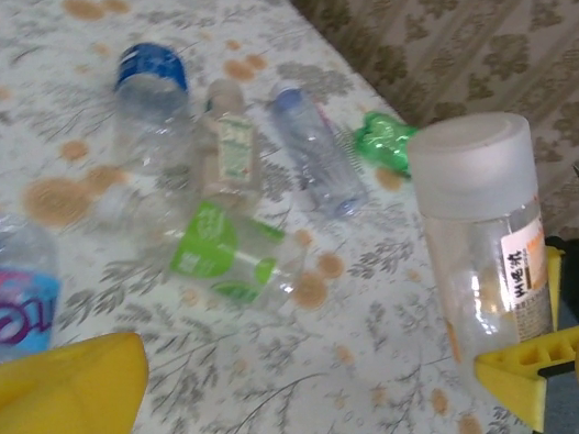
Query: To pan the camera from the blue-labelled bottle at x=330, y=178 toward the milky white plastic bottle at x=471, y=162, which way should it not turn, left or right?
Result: Left.
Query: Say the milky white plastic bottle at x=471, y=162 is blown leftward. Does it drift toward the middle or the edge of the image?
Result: The middle.
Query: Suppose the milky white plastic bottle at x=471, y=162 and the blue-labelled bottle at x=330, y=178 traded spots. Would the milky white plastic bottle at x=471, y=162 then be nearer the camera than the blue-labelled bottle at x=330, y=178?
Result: No.
